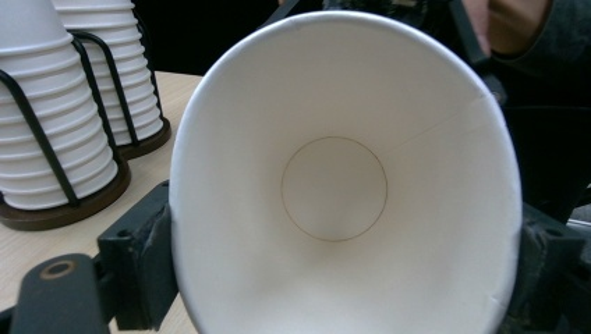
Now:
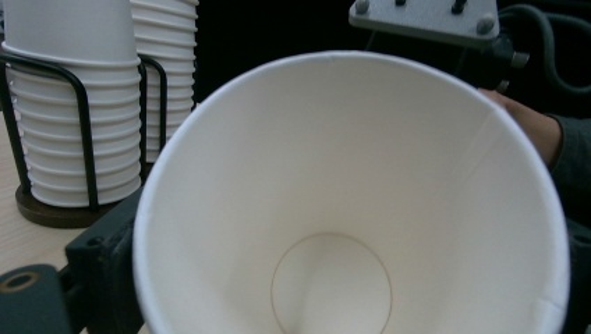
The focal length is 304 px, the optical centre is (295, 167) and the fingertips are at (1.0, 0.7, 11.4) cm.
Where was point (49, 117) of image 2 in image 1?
out of view
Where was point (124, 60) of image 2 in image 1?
[52, 39]
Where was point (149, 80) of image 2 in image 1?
[91, 56]
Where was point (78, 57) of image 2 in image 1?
out of view
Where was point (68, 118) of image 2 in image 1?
[10, 118]
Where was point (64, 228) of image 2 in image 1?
[50, 229]
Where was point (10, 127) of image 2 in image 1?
out of view
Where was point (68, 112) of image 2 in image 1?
[7, 110]
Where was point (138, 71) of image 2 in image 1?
[75, 49]
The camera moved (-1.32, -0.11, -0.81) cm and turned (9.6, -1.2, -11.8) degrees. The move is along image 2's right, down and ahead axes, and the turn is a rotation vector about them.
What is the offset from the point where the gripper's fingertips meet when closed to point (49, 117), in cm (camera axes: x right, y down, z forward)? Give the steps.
Same point in image 1: out of view, so can't triangulate
Depth ≈ 21.8 cm
Right of the camera ≈ -17.9 cm
Down from the camera ≈ -3.6 cm
From the fingertips = (right, down, depth) − fingertips = (-17.9, -3.6, 21.8) − (1.0, 0.7, 11.4) = (-18.9, -4.3, 10.4) cm
Would the fingertips close on that exact spot? no
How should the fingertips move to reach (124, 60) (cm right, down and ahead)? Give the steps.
Same point in image 1: (52, 39)
Lens distortion: small
With the camera's turn undone = (52, 39) rotated by (-9.6, 1.2, 11.8) degrees = (101, 55)
Disparity in x = 101 − 124 = -23 px
Pixels from centre = 101 − 295 = -194 px
Depth = (focal length × move right − pixels from centre × move ahead) / disparity = (304 × (-1.32) − (-194) × (-0.81)) / (-23) = (-401.28 − 157.14) / (-23) = -558.42 / (-23) = 24.3 cm
Right of the camera ≈ -13.8 cm
Down from the camera ≈ -8.7 cm
From the fingertips = (right, down, depth) − fingertips = (-13.8, -8.7, 24.3) − (1.0, 0.7, 11.4) = (-14.8, -9.4, 12.9) cm
Would the fingertips close on that exact spot? no
